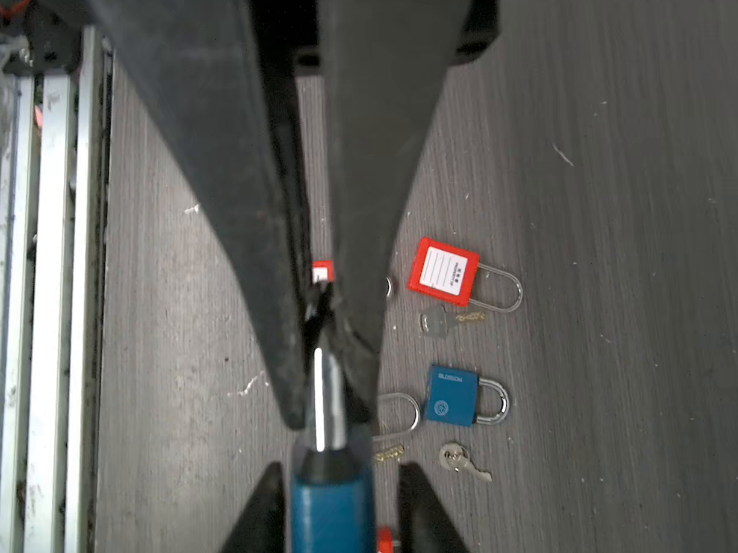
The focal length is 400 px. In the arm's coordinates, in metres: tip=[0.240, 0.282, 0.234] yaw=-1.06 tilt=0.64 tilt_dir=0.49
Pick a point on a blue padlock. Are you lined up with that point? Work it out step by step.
Blue padlock: at (331, 531)
Where the gripper would land if it went straight down: (344, 482)
Gap right in the picture ~ -0.002 m
Gap up in the picture ~ 0.005 m (measured parallel to the ground, though from here the point appears below the landing spot)
Picture right, in the arm's axes = (cos(yaw), sin(yaw)) = (cos(-1.06), sin(-1.06)) = (0.489, -0.872)
Picture up, in the arm's axes = (-sin(yaw), cos(yaw)) = (0.872, 0.489)
Move = gap right * picture right + gap up * picture up = -0.002 * (0.489, -0.872) + 0.005 * (0.872, 0.489) = (0.003, 0.004) m
Goal = tip + move = (0.240, 0.282) + (0.003, 0.004) = (0.243, 0.286) m
Length of the move = sqrt(0.003**2 + 0.004**2) = 0.005 m
Lined up (within 0.02 m)? 0.005 < 0.02, so yes
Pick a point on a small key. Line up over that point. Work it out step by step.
Small key: at (463, 459)
Where the gripper would land if it went straight down: (344, 482)
Gap right in the picture ~ 0.092 m
Gap up in the picture ~ -0.061 m (measured parallel to the ground, though from here the point appears above the landing spot)
Picture right, in the arm's axes = (cos(yaw), sin(yaw)) = (cos(-1.06), sin(-1.06)) = (0.489, -0.872)
Picture up, in the arm's axes = (-sin(yaw), cos(yaw)) = (0.872, 0.489)
Move = gap right * picture right + gap up * picture up = 0.092 * (0.489, -0.872) + (-0.061) * (0.872, 0.489) = (-0.008, -0.110) m
Goal = tip + move = (0.240, 0.282) + (-0.008, -0.110) = (0.232, 0.172) m
Length of the move = sqrt((-0.008)**2 + (-0.110)**2) = 0.110 m
Lined up already (within 0.02 m)? 0.110 >= 0.02, so no
